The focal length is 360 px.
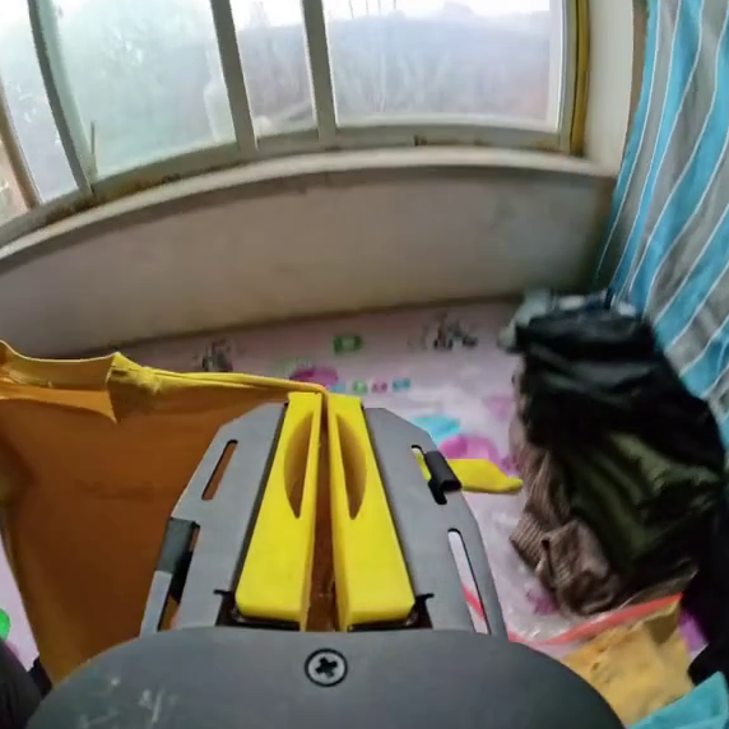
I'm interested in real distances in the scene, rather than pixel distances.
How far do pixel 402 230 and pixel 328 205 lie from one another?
0.26 metres

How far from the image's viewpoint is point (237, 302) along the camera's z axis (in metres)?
1.24

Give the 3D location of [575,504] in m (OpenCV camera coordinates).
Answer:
(0.467, 0.291, 0.677)

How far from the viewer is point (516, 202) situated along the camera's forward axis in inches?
43.66

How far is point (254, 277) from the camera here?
3.871 ft

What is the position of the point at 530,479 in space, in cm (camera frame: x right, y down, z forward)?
(39.0, 25.8, 76.0)

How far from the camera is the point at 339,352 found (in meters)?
1.18

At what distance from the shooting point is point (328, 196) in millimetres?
1024

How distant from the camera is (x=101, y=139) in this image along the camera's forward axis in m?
0.94

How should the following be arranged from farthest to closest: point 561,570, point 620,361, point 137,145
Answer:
point 137,145, point 620,361, point 561,570

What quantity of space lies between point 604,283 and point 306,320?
45.34 inches

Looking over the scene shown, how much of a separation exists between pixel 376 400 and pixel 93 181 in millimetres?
1317

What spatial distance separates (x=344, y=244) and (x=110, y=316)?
3.093 ft

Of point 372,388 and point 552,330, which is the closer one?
point 552,330

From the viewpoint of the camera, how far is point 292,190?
0.99m

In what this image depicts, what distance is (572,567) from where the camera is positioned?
0.58 metres

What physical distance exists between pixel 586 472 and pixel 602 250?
37.63 inches

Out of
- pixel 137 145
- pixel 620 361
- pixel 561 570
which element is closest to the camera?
pixel 561 570

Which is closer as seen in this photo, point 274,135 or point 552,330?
point 552,330

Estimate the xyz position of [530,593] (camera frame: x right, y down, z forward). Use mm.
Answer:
(363, 466, 618)

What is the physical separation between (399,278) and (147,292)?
92.0 centimetres

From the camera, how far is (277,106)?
1035mm
